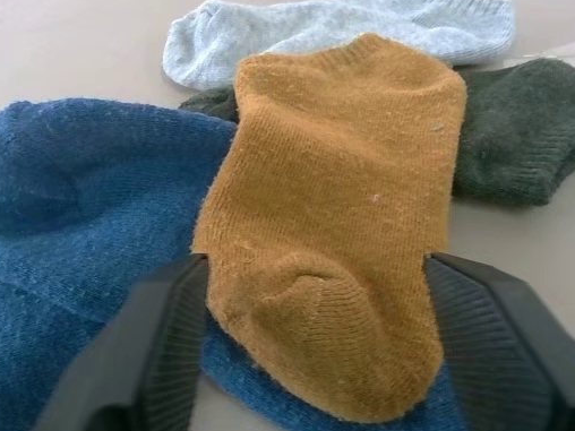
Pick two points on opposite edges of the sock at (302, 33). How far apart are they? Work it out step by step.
Actual size ≈ 19.1 cm
Endpoints: (166, 46), (513, 14)
Size in the image = sqrt((513 - 166)^2 + (46 - 14)^2) = 348 px
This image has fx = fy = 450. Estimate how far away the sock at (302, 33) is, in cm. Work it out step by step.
Depth = focal length * actual size / size in the image = 450 * 19.1 / 348 = 24.7 cm
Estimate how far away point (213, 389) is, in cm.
12.8
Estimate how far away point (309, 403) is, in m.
0.111
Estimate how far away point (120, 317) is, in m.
0.074
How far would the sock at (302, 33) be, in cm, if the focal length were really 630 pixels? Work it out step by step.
Depth = focal length * actual size / size in the image = 630 * 19.1 / 348 = 34.6 cm
